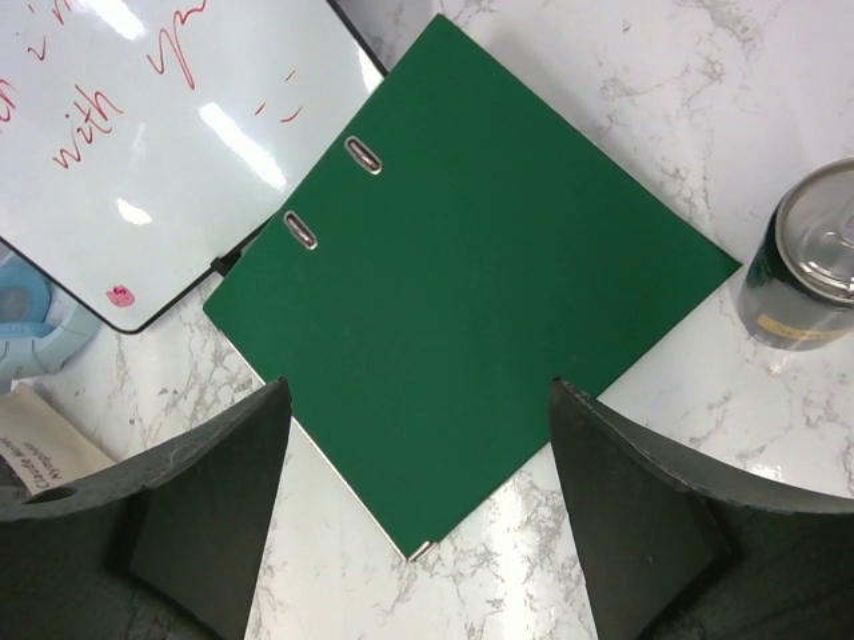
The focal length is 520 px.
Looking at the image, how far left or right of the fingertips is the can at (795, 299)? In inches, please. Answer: Measured left/right from the fingertips, the can at (795, 299) sits 5.9 inches right.
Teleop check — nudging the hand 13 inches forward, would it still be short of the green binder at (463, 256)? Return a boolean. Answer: False
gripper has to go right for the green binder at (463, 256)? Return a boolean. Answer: True
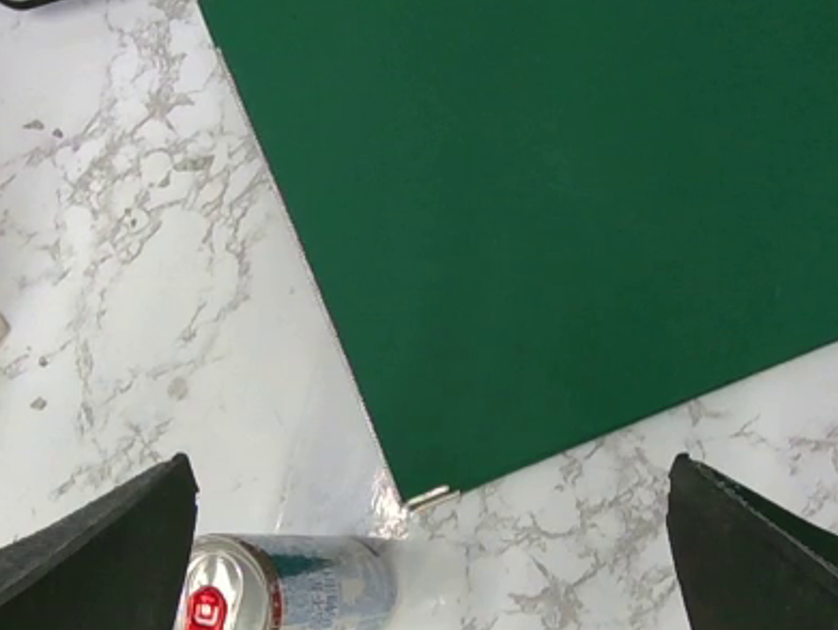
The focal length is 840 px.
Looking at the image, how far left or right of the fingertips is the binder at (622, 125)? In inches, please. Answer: Measured left/right from the fingertips, the binder at (622, 125) sits 3.5 inches right.
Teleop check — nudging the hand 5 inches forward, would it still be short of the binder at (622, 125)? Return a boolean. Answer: True
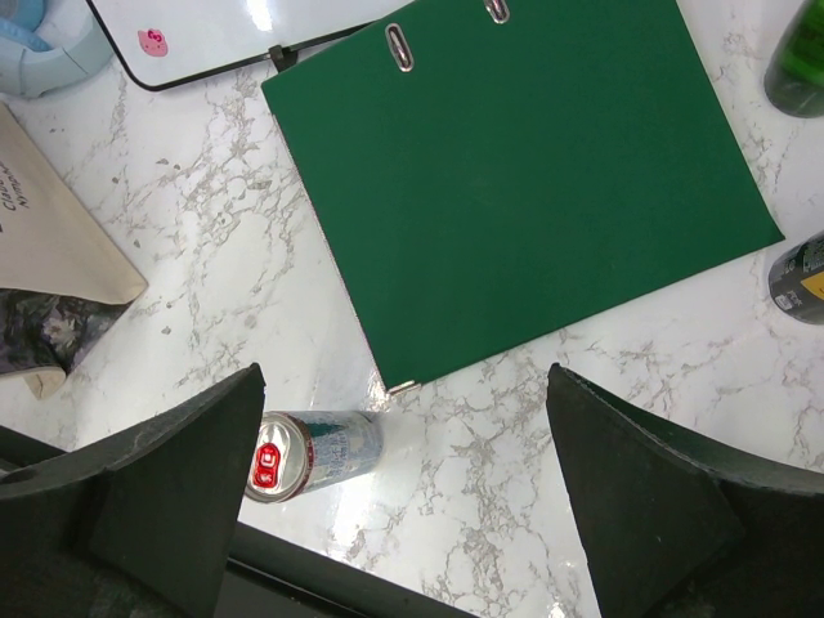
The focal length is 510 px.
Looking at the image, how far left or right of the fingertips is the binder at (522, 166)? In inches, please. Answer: Measured left/right from the fingertips, the binder at (522, 166) sits 3.5 inches right.
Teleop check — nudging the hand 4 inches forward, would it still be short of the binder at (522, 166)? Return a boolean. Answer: True
